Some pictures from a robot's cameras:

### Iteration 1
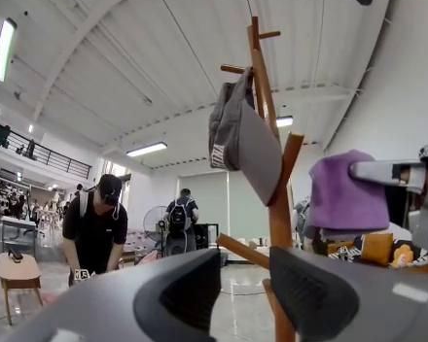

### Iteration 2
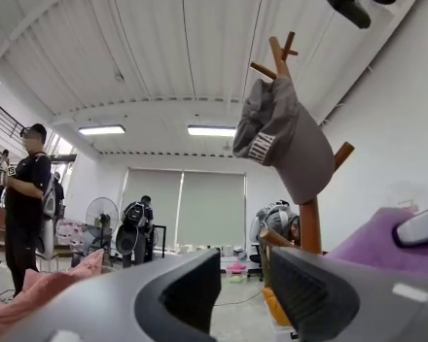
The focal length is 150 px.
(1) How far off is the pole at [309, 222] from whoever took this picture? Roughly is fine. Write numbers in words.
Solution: Eighteen centimetres
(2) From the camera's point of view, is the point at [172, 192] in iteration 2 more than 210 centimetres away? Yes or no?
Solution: Yes
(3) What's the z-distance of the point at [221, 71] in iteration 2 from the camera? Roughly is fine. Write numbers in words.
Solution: One hundred sixty-six centimetres
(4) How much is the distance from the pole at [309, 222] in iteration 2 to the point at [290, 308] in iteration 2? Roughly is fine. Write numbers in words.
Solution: Fourteen centimetres
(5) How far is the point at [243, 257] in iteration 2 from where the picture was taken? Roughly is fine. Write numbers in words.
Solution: Two hundred ninety centimetres
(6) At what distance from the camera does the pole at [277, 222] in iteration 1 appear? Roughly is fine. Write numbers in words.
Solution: Eighteen centimetres
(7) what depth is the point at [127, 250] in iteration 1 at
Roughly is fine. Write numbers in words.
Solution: Three hundred forty-three centimetres
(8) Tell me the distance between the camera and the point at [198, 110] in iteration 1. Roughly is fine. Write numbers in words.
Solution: Two hundred forty centimetres
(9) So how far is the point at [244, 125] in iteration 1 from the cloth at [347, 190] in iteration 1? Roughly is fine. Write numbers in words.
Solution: Eighteen centimetres
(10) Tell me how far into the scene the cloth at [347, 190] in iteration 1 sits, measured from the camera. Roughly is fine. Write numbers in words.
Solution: Fifteen centimetres
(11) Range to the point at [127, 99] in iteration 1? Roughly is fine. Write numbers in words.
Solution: Two hundred seventeen centimetres
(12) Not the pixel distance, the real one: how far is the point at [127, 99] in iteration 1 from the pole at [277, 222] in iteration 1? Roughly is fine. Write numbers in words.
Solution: Two hundred seventy-seven centimetres
